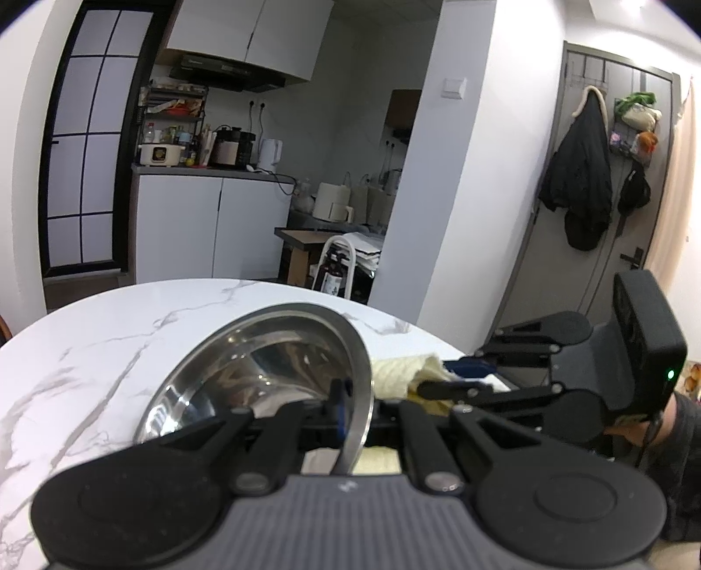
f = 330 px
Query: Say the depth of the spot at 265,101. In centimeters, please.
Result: 206.1
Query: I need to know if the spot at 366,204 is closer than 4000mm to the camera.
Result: Yes.
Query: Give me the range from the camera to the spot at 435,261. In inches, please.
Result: 44.0
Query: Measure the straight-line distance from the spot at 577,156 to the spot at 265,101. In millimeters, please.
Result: 2161
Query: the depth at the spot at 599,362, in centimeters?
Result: 17.4
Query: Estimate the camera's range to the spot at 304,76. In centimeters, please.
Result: 175.4
